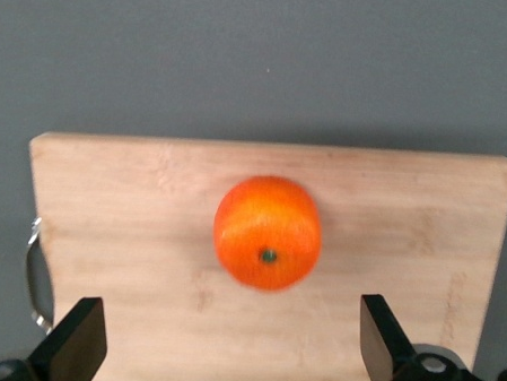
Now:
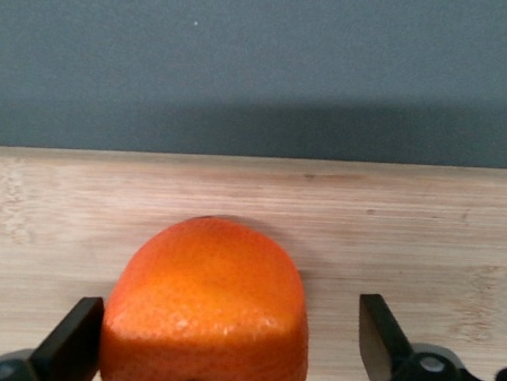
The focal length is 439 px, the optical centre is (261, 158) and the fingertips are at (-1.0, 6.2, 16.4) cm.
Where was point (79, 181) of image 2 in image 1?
[202, 157]
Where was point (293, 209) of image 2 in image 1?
[320, 174]
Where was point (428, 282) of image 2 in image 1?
[396, 217]
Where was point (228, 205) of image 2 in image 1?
[285, 171]
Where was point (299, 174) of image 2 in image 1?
[324, 154]
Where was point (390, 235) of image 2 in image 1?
[373, 189]
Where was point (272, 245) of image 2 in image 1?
[308, 195]
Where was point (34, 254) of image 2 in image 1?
[172, 200]
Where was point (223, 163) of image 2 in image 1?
[282, 148]
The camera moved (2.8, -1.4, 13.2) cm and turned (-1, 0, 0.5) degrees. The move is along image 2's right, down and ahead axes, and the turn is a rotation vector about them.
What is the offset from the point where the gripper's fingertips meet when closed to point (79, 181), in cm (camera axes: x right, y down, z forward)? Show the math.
Match in image 1: (202, 157)
Lens distortion: small
Without the rotation = (202, 157) rotated by (1, 0, -0.5) degrees = (202, 150)
Shift in x = 202 - 79 = 123 px
Pixels from centre = 202 - 261 = -59 px
Depth = (focal length * move right - pixels from centre * move ahead) / shift = (439 * 2.8 - (-59) * 13.2) / 123 = (1229.2 - (-778.8)) / 123 = 2008 / 123 = 16.3 cm
Right of the camera = (x - centre x) * depth / focal length = (79 - 261) * 16.3 / 439 = -6.8 cm
Down from the camera = (y - centre y) * depth / focal length = (181 - 158) * 16.3 / 439 = 0.9 cm
From the fingertips = (right, down, depth) - fingertips = (-6.8, 0.9, 16.3) - (-1.0, 6.2, 16.4) = (-5.8, -5.3, -0.1) cm
Would closing now pinch that exact spot? no
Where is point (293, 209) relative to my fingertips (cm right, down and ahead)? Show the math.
Match in image 1: (320, 174)
Lens distortion: small
Without the rotation = (320, 174) rotated by (1, 0, -0.5) degrees = (320, 166)
Shift in y = 166 - 209 = -43 px
Pixels from centre = 166 - 158 = 8 px
Depth = (focal length * move down - pixels from centre * move ahead) / shift = (439 * (-1.4) - 8 * 13.2) / (-43) = (-614.6 - 105.6) / (-43) = -720.2 / (-43) = 16.7 cm
Right of the camera = (x - centre x) * depth / focal length = (293 - 261) * 16.7 / 439 = 1.2 cm
Down from the camera = (y - centre y) * depth / focal length = (209 - 158) * 16.7 / 439 = 1.9 cm
From the fingertips = (right, down, depth) - fingertips = (1.2, 1.9, 16.7) - (-1.0, 6.2, 16.4) = (2.2, -4.3, 0.3) cm
Would closing now pinch that exact spot? no
